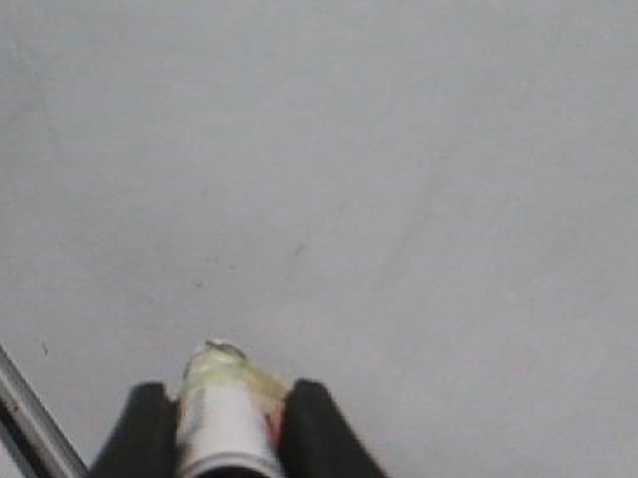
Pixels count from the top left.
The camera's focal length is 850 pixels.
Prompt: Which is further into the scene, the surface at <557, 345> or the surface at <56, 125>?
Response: Farther: the surface at <56, 125>

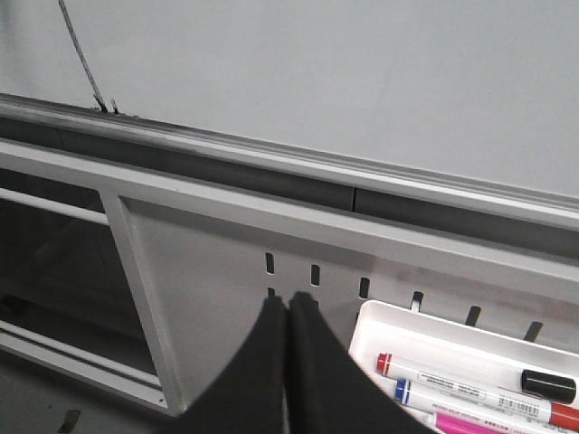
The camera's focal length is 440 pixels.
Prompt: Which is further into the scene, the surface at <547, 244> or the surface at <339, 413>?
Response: Farther: the surface at <547, 244>

